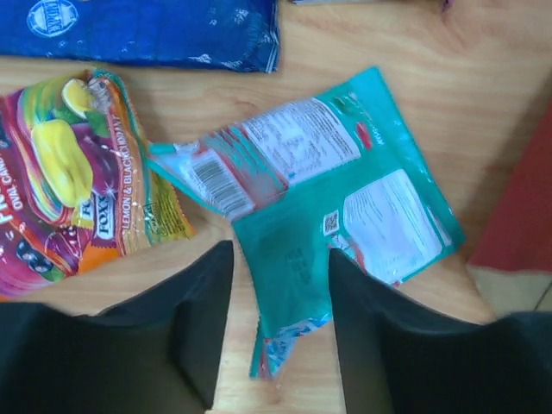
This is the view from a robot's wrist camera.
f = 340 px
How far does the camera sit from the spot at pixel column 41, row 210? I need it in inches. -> Approximately 7.9 in.
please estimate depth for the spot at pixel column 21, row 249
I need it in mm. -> About 200 mm.
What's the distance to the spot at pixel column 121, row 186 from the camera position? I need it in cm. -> That's 19.8 cm.
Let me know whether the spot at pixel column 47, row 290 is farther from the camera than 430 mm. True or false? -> False.
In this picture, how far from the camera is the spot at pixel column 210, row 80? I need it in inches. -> 9.2 in from the camera.
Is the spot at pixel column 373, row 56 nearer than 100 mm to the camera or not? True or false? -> False.
